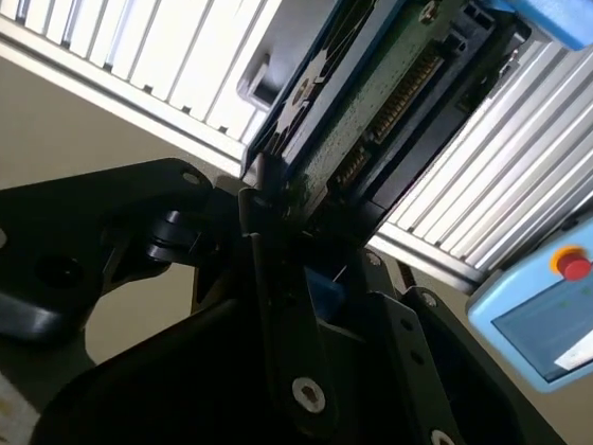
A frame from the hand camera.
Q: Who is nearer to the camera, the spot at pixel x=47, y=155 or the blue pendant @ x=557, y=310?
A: blue pendant @ x=557, y=310
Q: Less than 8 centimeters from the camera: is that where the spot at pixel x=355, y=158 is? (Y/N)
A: N
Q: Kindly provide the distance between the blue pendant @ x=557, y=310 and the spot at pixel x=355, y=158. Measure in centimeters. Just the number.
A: 50.4
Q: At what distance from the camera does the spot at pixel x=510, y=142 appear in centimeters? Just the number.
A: 42.3
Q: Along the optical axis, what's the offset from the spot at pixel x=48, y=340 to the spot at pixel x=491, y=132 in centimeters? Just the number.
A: 35.4
